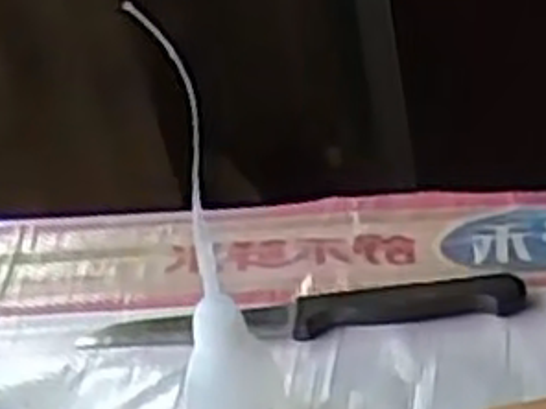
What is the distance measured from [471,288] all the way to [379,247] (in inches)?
2.63

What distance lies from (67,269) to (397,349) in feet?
0.54

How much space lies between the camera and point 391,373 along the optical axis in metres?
0.47

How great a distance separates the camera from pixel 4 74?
64.78 inches

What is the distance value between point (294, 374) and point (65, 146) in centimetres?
123.7

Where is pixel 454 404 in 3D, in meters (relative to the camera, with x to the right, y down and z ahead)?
(0.067, 0.075, 0.453)

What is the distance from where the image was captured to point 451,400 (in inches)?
17.89

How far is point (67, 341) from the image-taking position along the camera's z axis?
53.3 cm

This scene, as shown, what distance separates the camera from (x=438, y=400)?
17.93 inches

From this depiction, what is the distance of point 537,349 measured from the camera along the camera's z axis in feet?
1.54

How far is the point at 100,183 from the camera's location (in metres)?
1.73

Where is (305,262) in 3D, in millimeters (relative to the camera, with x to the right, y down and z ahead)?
(15, 26, 548)

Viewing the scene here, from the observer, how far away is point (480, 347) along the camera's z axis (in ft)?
1.57

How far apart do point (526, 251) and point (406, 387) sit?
0.334 ft

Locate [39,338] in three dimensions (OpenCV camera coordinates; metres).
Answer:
(-0.096, 0.057, 0.539)

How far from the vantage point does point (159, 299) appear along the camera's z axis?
1.794ft
